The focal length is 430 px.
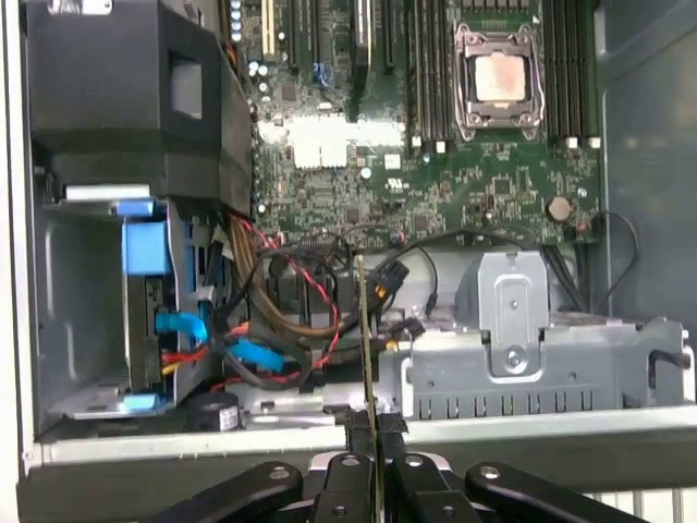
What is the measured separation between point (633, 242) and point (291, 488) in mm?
356

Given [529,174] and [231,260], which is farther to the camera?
[529,174]

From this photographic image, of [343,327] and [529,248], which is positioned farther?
[529,248]

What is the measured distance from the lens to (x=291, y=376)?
0.904ft

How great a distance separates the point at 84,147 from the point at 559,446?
29.5cm

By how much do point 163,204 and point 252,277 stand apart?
6.9 centimetres

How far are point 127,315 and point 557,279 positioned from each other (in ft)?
1.159

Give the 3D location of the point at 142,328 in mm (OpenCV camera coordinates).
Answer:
(-111, 33, 231)

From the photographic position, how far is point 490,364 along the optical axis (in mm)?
295

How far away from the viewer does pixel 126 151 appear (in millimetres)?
224

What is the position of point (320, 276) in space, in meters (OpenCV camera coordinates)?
(-0.019, 0.006, 0.294)

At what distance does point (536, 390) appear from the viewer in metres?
0.296

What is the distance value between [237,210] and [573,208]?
0.286 metres

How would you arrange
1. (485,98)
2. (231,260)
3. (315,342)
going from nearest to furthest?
1. (315,342)
2. (231,260)
3. (485,98)

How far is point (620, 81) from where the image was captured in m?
0.355

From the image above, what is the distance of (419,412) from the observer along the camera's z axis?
0.292 m

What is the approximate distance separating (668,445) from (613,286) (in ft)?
0.550

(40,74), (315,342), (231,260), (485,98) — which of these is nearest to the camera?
(40,74)

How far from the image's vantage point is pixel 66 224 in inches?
9.91

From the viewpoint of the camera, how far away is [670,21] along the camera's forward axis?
0.305 metres

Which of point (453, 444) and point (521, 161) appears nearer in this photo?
point (453, 444)

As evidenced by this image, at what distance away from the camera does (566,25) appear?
14.94 inches

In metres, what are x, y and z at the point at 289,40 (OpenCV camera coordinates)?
(-0.050, -0.190, 0.360)
